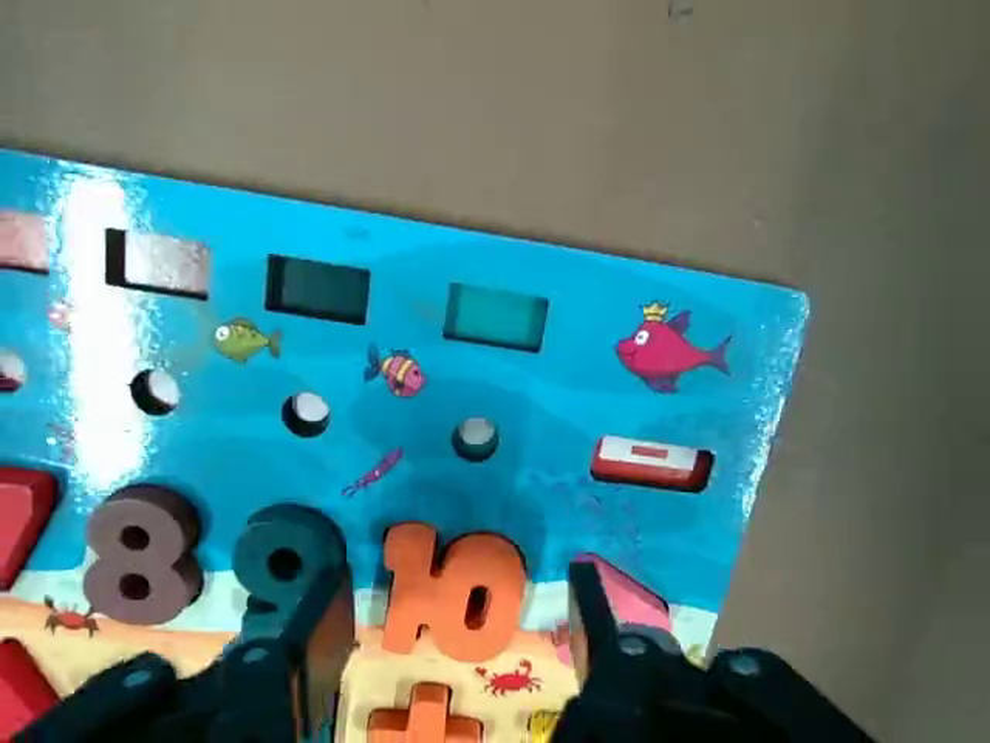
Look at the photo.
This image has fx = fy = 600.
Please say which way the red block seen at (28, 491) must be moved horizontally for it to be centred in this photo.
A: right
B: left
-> A
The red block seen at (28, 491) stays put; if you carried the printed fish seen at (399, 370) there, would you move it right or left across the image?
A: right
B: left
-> B
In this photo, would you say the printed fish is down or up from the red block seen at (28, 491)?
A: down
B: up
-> B
